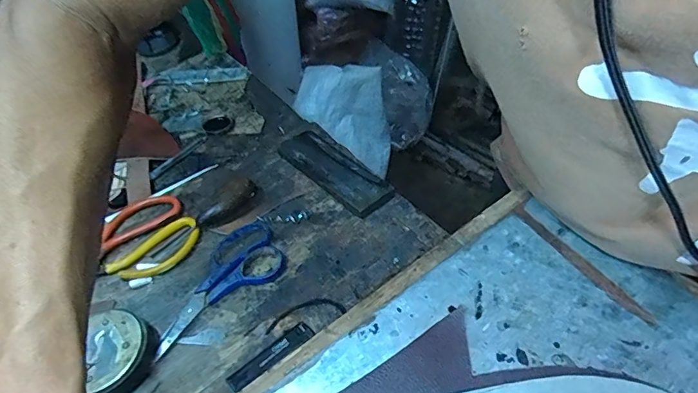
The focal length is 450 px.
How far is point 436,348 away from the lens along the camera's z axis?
361 mm

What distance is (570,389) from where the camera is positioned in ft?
1.102

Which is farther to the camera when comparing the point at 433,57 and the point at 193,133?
the point at 433,57

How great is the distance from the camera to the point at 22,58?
0.753ft

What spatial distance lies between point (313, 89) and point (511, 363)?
0.812 meters

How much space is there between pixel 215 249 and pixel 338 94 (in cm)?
64.5

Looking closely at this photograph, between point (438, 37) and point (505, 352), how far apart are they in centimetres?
146.0

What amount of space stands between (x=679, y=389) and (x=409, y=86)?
4.594 ft

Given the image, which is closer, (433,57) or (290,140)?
(290,140)

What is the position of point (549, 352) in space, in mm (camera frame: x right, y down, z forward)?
(156, 121, 353)

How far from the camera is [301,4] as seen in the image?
1725mm

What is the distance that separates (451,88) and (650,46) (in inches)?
64.27

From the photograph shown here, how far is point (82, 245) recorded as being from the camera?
234mm

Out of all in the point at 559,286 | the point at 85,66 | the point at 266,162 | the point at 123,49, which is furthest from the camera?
the point at 266,162

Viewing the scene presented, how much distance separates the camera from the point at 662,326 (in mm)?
359

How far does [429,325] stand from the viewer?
375 millimetres

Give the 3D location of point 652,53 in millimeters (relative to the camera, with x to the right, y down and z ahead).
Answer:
(125, -59, 188)

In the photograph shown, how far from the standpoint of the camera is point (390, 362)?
35.9cm

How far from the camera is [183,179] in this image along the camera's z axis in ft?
1.851

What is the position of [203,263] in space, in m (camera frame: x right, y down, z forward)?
(-0.148, 0.069, 0.463)

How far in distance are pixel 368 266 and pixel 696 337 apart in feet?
0.883

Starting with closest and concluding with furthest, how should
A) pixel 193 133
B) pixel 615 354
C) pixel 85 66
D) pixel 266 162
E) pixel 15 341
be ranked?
pixel 15 341 < pixel 85 66 < pixel 615 354 < pixel 266 162 < pixel 193 133

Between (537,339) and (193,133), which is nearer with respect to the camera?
(537,339)
